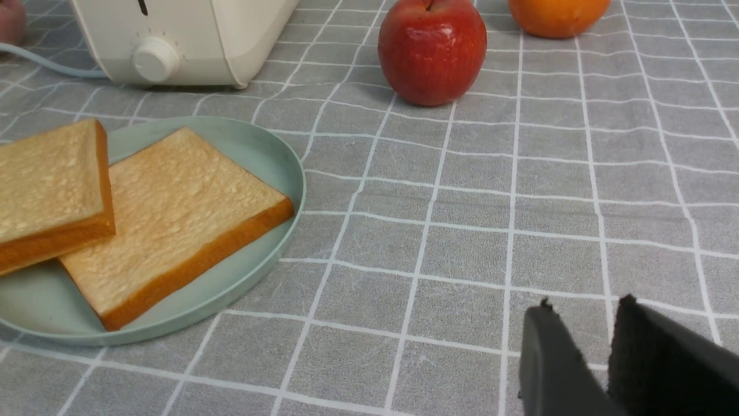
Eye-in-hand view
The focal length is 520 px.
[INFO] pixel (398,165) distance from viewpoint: 35.8 centimeters
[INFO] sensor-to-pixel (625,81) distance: 42.4 centimeters
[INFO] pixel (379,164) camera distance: 35.9 centimeters
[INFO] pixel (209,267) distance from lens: 29.5 centimeters
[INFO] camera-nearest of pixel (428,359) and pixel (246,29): pixel (428,359)
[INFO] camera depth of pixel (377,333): 26.0 centimeters
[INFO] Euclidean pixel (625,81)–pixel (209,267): 34.9 centimeters
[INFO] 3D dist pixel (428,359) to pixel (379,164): 15.3 centimeters
